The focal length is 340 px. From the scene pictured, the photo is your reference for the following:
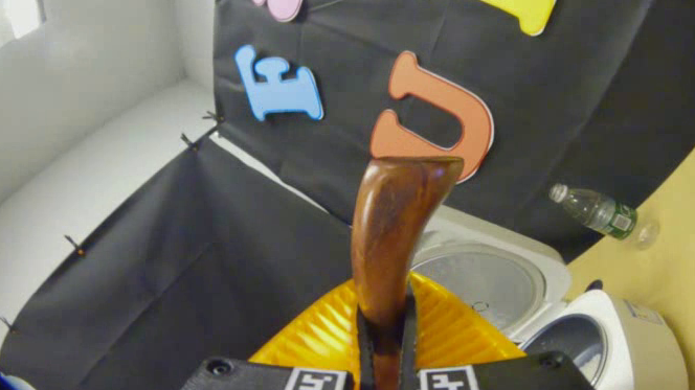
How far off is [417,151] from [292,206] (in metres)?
0.558

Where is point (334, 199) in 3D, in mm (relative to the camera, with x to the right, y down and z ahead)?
(-42, 17, 1080)

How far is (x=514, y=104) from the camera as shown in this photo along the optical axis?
59.7 centimetres

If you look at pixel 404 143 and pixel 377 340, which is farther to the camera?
pixel 404 143

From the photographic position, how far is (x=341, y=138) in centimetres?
92.0

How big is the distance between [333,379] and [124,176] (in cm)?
182.4

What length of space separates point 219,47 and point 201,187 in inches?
22.80

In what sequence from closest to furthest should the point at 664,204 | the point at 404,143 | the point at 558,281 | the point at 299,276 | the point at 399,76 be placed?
the point at 558,281, the point at 664,204, the point at 399,76, the point at 404,143, the point at 299,276

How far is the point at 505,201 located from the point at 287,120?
2.255 ft

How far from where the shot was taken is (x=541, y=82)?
53.9 centimetres

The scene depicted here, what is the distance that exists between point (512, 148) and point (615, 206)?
0.291 meters

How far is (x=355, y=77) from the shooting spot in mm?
785

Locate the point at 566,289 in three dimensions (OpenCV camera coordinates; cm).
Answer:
(24.7, 13.8, 31.7)

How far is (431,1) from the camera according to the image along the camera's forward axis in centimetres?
57.2

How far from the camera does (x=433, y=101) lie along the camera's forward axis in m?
0.703

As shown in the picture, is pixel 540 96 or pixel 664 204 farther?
pixel 540 96

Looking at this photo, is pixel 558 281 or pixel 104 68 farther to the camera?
pixel 104 68

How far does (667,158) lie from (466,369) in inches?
29.11

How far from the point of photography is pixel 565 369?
6.1 cm

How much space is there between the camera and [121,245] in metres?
1.027

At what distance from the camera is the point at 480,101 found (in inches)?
25.13

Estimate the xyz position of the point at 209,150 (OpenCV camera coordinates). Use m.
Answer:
(-0.552, -0.183, 1.246)

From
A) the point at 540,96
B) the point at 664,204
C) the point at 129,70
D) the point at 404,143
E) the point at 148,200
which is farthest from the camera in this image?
the point at 129,70
